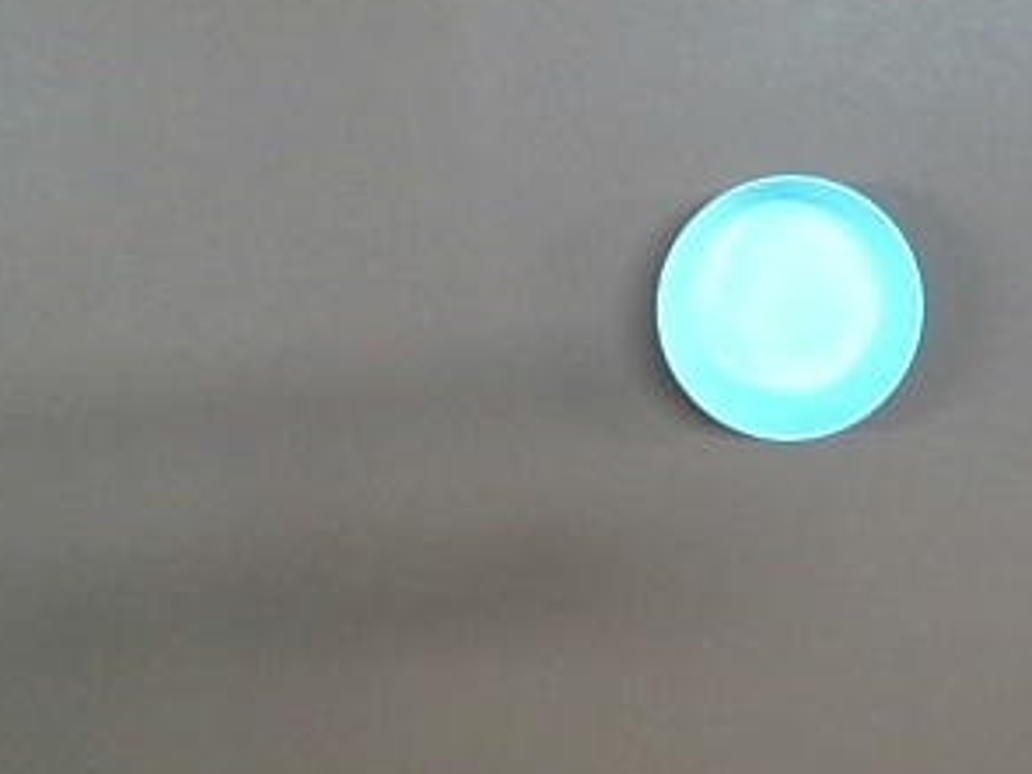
Suppose the picture is rotated 270 degrees clockwise. Is the blue bowl at (788, 313) then in the bottom or top half? -> Top.
Of the two sideways gaps around the blue bowl at (788, 313), is the gap to the left border the larger one? -> Yes.
